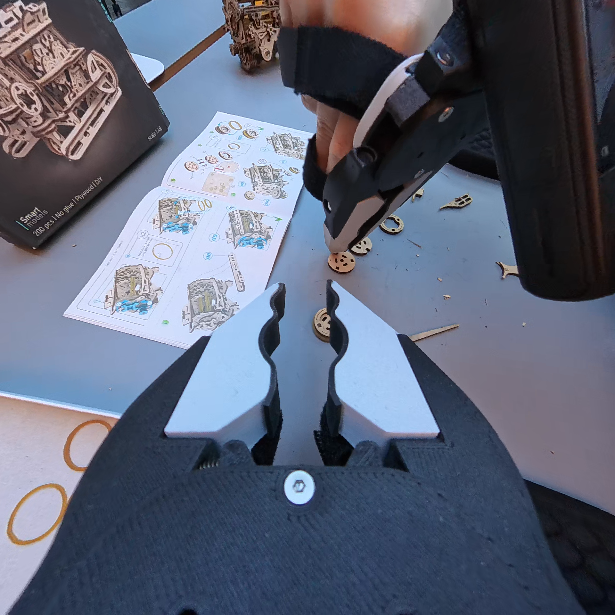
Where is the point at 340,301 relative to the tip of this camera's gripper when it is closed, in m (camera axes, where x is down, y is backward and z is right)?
(0.012, 0.039, 0.015)

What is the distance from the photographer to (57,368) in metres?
0.182

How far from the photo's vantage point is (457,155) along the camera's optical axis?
1.039 ft

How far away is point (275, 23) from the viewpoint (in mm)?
369

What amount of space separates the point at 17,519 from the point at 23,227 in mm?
200

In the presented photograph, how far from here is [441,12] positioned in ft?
0.335

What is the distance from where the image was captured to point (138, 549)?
4.3cm

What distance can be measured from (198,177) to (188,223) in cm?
6.6

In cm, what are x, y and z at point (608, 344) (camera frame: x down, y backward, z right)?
(3.2, -22.5, 26.2)

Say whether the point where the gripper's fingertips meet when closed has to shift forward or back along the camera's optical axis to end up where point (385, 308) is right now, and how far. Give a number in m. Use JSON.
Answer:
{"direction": "forward", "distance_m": 0.072}

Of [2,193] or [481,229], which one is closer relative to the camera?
[2,193]

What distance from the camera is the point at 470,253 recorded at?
26.1 centimetres

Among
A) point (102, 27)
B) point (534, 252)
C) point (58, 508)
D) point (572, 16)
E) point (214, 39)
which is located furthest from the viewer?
point (214, 39)

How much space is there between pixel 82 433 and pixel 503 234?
40.3 cm

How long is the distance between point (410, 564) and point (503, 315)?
249mm

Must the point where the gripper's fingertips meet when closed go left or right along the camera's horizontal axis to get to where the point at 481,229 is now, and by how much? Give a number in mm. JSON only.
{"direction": "right", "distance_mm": 188}

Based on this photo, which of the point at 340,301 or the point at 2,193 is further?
the point at 2,193

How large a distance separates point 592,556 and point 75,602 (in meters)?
0.236

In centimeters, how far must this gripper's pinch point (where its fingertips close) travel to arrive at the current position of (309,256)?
9.8

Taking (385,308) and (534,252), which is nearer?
(534,252)

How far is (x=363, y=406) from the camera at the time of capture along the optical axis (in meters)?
0.070

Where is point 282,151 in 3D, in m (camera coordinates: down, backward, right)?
(-0.189, -0.311, -0.030)

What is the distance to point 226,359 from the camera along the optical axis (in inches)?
3.33

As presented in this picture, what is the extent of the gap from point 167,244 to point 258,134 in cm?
19.6

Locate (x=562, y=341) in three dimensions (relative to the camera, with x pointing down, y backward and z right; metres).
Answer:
(0.030, -0.223, 0.220)

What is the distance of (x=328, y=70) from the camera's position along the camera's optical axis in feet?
0.348

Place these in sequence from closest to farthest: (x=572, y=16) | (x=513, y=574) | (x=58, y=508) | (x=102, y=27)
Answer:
(x=513, y=574) < (x=572, y=16) < (x=58, y=508) < (x=102, y=27)
